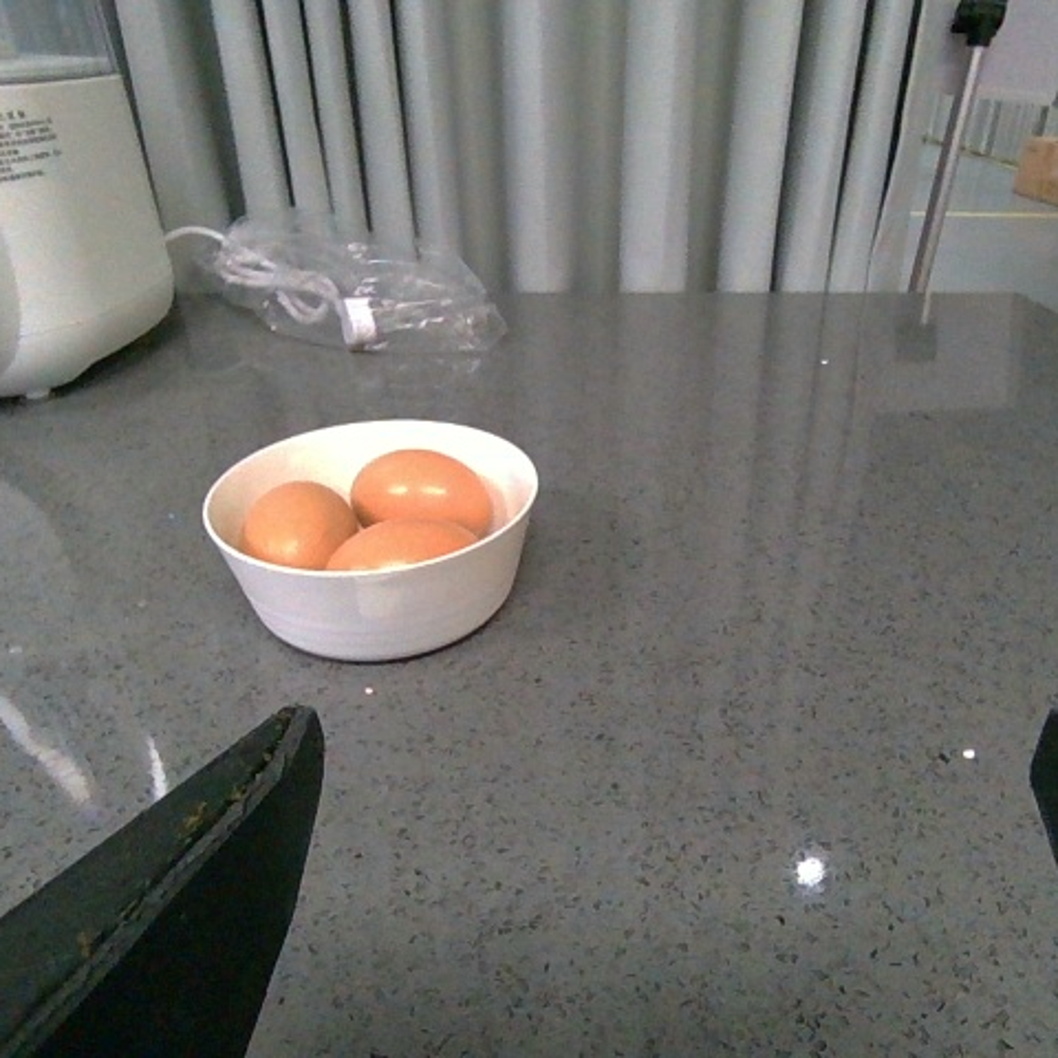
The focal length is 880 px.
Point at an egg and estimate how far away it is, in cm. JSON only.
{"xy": [411, 483], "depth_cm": 34.3}
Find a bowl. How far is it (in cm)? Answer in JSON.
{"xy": [373, 616], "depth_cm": 28.9}
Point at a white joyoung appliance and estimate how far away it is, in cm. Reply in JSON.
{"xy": [25, 241], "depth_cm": 46.6}
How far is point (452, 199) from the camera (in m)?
0.707
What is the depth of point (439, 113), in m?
0.666
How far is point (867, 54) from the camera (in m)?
0.657
